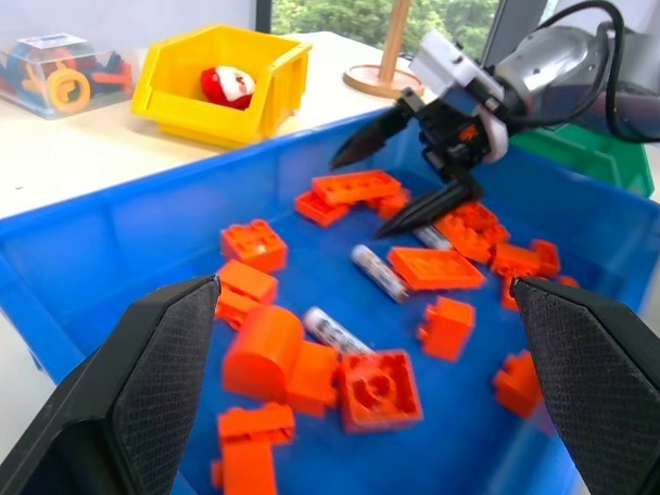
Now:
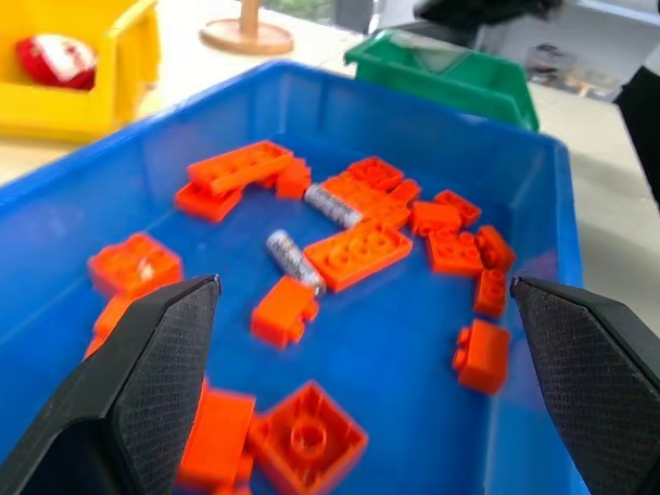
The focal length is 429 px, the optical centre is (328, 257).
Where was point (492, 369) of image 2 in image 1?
[527, 394]
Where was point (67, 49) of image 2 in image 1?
[237, 78]
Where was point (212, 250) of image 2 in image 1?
[312, 247]
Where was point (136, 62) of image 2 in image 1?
[286, 92]
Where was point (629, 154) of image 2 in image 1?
out of view
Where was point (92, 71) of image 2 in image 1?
[250, 95]
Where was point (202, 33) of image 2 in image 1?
[345, 75]
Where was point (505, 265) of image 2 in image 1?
hidden
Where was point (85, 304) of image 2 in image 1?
[210, 265]
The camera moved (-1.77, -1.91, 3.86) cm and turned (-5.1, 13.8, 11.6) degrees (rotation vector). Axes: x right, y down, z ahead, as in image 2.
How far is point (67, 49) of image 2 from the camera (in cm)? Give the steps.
In image 1: (237, 78)
Lens distortion: small
Without the rotation = (237, 78) rotated by (5.1, -13.8, -11.6) degrees = (69, 48)
Shift in x = 69 - 67 = 2 px, too small to triangulate
Depth by eye ≈ 35.9 cm
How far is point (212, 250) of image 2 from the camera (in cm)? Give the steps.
In image 1: (312, 247)
Lens distortion: small
Without the rotation = (312, 247) rotated by (5.1, -13.8, -11.6) degrees = (200, 222)
Shift in y = 222 - 250 = -28 px
Pixels from centre = 222 - 257 = -35 px
Depth = (focal length * move down - pixels from centre * move ahead) / shift = (429 * (-1.91) - (-35) * 3.86) / (-28) = (-819.39 - (-135.1)) / (-28) = -684.29 / (-28) = 24.4 cm
